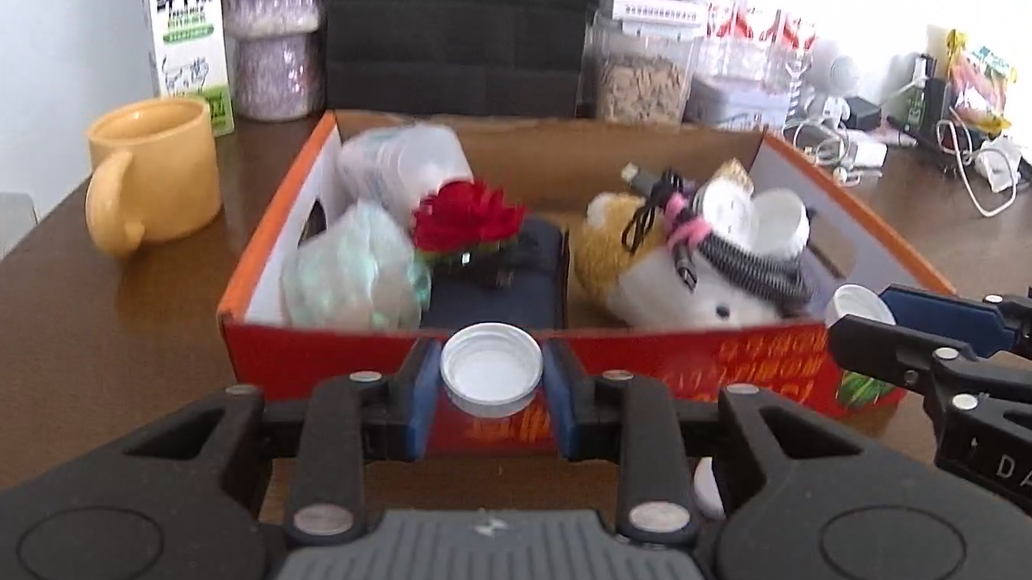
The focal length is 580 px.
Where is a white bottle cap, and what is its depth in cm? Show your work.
Location: (492, 385)
Endpoints: (491, 323), (491, 418)
Apparent size = 418 - 323 = 95 px
Physical size ≈ 2.2 cm
Depth = focal length · physical size / apparent size = 580 · 2.2 / 95 = 13.4 cm
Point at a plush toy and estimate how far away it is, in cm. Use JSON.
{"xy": [651, 282], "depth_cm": 25.4}
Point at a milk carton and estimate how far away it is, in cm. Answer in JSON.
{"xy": [185, 7], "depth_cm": 44.8}
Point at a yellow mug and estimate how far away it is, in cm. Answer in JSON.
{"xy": [151, 173], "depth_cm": 31.9}
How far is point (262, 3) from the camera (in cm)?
49.2
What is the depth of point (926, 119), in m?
0.649
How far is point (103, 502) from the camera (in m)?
0.052
